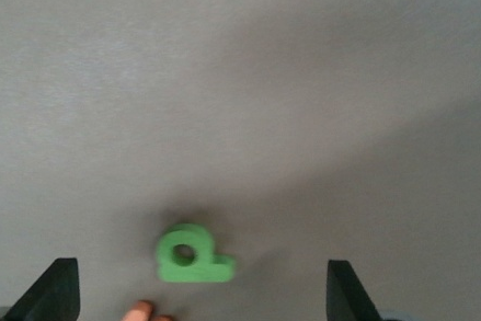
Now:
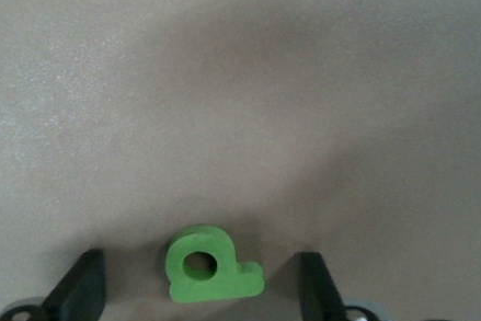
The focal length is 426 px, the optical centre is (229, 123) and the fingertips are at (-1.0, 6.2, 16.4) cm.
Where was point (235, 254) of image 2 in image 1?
[213, 248]
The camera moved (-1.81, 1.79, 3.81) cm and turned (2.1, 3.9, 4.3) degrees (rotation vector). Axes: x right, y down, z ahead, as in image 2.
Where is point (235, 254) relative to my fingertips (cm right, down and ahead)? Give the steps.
Match in image 1: (213, 248)
Lens distortion: small
Without the rotation = (213, 248) rotated by (-2.1, -3.9, -4.3) degrees = (194, 268)
Parallax in x = 194 - 235 = -41 px
Pixels from centre = 194 - 229 = -35 px
Depth = (focal length * move right - pixels from centre * move ahead) / parallax = (426 * (-1.81) - (-35) * 3.81) / (-41) = (-771.06 - (-133.35)) / (-41) = -637.71 / (-41) = 15.6 cm
Right of the camera = (x - centre x) * depth / focal length = (235 - 229) * 15.6 / 426 = 0.2 cm
Down from the camera = (y - centre y) * depth / focal length = (254 - 123) * 15.6 / 426 = 4.8 cm
From the fingertips = (right, down, depth) - fingertips = (0.2, 4.8, 15.6) - (-1.0, 6.2, 16.4) = (1.2, -1.4, -0.8) cm
Between the fingers? maybe
